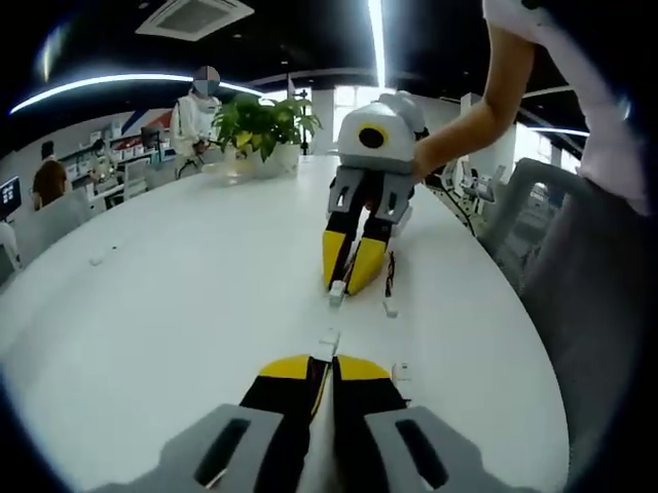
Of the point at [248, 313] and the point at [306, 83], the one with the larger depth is the point at [306, 83].
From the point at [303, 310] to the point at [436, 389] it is 4.5 inches.
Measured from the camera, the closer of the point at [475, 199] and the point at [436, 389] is the point at [436, 389].
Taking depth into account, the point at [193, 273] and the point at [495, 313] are 12.2 inches apart.
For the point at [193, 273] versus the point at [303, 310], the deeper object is the point at [193, 273].
